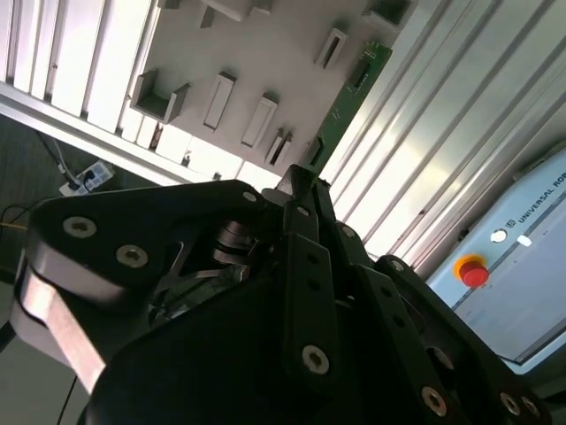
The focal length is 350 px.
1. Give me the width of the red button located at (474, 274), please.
31 mm
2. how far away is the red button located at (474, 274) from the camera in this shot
393 mm
